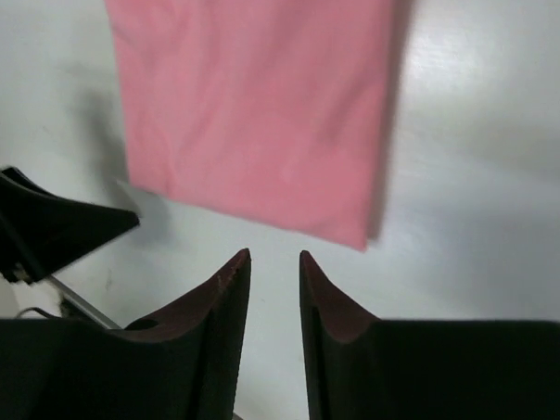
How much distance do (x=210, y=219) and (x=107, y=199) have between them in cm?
16.0

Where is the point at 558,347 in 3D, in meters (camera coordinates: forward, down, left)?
(0.032, 0.012, -0.025)

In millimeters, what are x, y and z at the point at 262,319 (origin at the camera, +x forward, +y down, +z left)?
(307, 92, 15)

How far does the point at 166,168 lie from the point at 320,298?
0.249m

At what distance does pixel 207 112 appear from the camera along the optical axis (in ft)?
0.874

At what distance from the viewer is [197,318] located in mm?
82

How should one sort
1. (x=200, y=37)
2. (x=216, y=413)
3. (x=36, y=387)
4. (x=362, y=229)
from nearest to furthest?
(x=36, y=387) → (x=216, y=413) → (x=362, y=229) → (x=200, y=37)

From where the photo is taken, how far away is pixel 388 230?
21.4 centimetres

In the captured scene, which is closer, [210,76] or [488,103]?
[488,103]

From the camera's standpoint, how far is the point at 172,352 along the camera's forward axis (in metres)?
0.063

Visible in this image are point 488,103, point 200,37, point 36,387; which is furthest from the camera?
point 200,37

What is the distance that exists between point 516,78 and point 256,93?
0.144m

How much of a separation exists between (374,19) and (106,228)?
0.252 m

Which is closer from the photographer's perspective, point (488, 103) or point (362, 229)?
point (488, 103)

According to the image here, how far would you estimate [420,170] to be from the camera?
7.54 inches

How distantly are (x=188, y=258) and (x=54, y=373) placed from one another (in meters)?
0.311

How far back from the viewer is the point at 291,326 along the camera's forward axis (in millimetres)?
289

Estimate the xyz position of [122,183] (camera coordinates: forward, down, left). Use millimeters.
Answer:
(367, -27, 158)

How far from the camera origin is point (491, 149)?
0.169 metres

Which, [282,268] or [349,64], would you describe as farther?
[282,268]

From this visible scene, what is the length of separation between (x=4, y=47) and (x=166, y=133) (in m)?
0.282

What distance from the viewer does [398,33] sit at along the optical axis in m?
0.177

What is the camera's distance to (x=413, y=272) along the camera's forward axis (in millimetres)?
212
